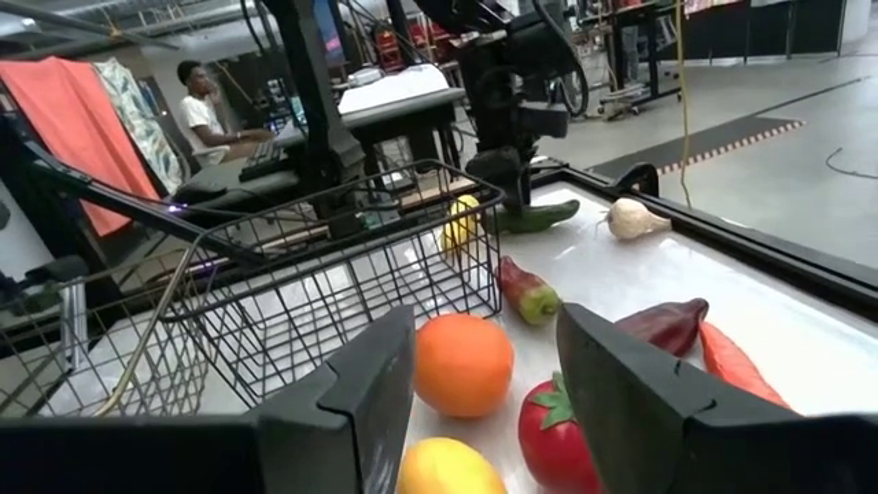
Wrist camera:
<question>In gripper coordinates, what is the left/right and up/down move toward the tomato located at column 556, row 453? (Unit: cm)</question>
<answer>4.7 cm to the right and 12.3 cm down</answer>
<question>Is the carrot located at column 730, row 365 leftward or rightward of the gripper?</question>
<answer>right</answer>
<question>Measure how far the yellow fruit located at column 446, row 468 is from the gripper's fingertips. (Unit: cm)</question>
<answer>about 16.0 cm</answer>
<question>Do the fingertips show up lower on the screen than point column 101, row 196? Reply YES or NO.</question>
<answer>YES</answer>
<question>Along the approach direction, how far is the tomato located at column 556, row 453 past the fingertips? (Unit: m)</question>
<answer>about 0.082 m</answer>
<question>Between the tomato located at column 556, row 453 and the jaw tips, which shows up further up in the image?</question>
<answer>the jaw tips</answer>
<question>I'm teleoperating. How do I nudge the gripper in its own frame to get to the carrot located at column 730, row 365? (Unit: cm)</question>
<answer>17.2 cm to the right, 11.3 cm down and 14.3 cm forward</answer>
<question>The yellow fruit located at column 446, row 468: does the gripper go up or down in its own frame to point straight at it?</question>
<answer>down</answer>
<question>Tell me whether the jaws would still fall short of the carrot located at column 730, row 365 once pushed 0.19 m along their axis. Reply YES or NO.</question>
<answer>NO</answer>
